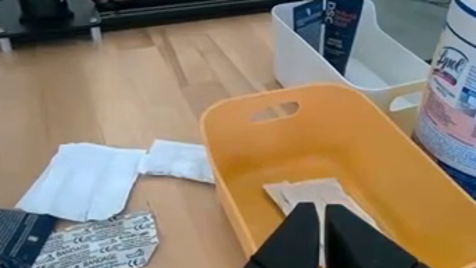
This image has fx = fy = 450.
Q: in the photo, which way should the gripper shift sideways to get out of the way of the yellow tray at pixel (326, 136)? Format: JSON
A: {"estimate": "left"}
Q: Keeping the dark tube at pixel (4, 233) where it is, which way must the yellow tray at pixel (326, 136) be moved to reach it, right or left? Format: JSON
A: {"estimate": "left"}
